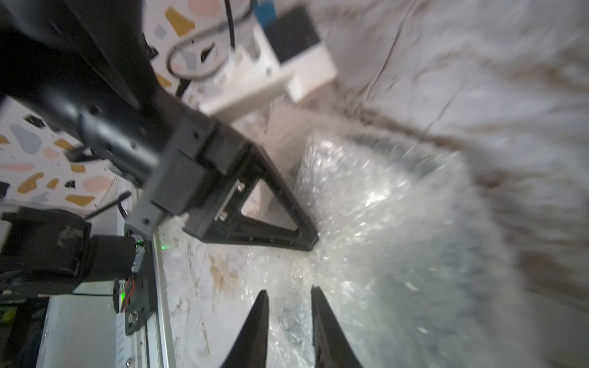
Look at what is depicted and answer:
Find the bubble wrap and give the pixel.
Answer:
(382, 223)

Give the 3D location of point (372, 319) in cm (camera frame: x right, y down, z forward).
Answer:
(5.3, 8.3, 13.3)

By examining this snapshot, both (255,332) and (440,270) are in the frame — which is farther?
(440,270)

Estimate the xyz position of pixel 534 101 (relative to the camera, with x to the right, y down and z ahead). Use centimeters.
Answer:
(14.1, -4.4, 11.9)

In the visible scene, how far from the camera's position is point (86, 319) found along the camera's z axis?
16.29 inches

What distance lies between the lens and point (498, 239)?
0.112 m

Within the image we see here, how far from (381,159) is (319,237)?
0.236ft

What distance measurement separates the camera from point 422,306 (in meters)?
0.121

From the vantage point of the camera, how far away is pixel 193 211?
0.401 feet

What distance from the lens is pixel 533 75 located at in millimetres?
122

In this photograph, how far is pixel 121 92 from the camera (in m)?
0.109

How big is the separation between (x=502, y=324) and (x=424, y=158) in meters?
0.089

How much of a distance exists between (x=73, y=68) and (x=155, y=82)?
3.8 centimetres

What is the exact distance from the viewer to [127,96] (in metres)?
0.108

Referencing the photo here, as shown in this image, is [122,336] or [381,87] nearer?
[381,87]

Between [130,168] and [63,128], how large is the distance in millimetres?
46

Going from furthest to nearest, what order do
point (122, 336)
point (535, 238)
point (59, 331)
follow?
1. point (59, 331)
2. point (122, 336)
3. point (535, 238)

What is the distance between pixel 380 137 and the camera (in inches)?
6.34
